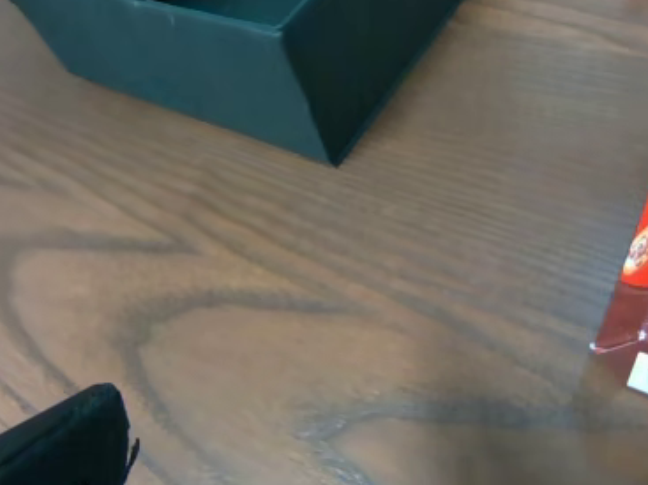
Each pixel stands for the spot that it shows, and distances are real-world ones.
### Length of the straight line joining the spot at (80, 309) and the spot at (283, 290)?
~9.4 cm

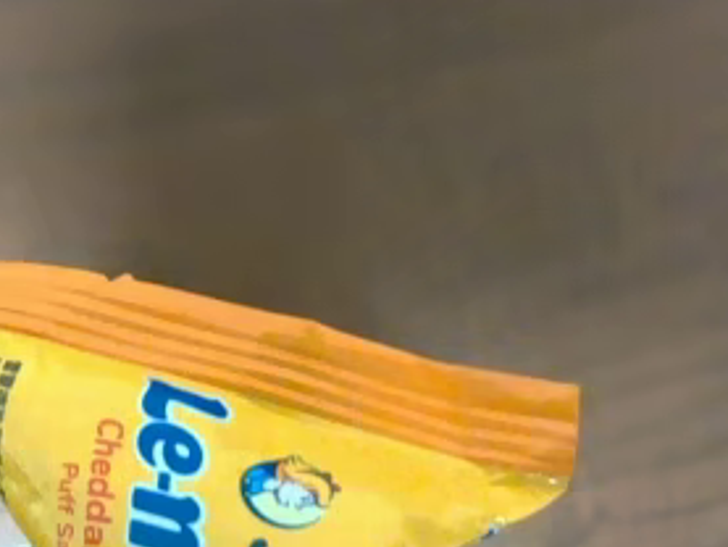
### Length of the straight line joining the soft yellow packet seen at (248, 451) and the spot at (710, 156)?
~13.3 cm

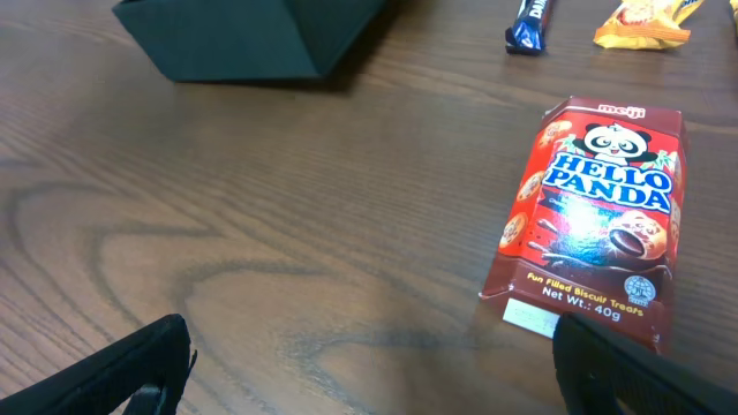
### Length of the straight line joining the red Hello Panda box seen at (600, 219) and the spot at (735, 170)?
~13.0 cm

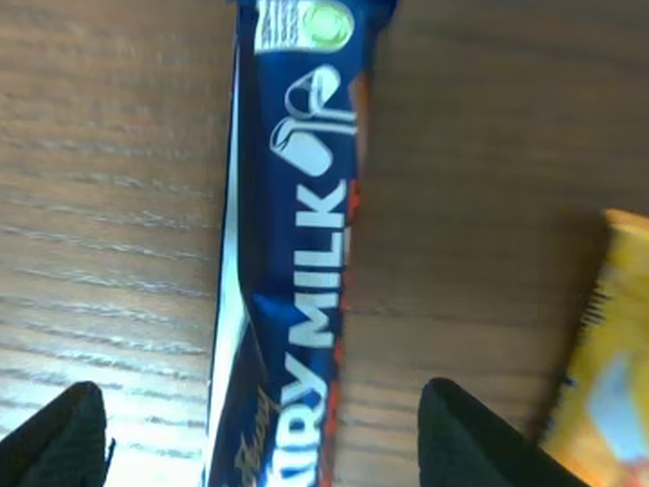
### Length of the straight line joining the spot at (615, 101) and the spot at (255, 464)?
~11.6 cm

